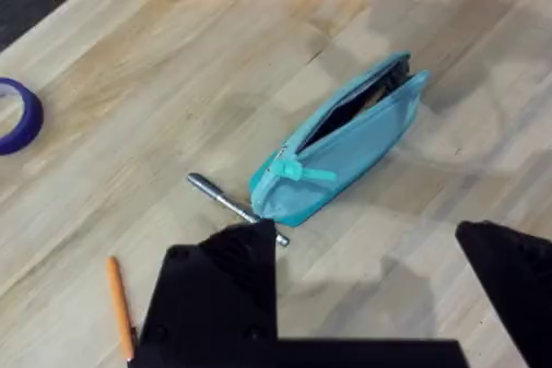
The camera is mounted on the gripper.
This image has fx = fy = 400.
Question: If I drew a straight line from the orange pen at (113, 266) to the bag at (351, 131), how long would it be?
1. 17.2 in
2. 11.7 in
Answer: 2

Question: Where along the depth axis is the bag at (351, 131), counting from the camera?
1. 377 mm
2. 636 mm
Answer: 1

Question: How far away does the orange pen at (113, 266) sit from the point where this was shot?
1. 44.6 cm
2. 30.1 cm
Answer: 1

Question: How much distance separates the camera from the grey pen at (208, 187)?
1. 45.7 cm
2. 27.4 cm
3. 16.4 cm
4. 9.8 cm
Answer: 1

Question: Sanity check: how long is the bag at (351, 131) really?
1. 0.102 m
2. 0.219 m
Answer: 2

